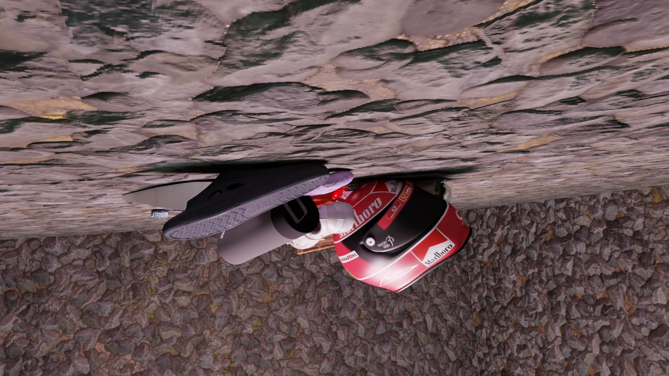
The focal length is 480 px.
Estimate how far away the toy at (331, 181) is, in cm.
86.6
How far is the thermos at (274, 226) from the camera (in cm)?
94.3
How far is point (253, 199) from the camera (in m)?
0.70
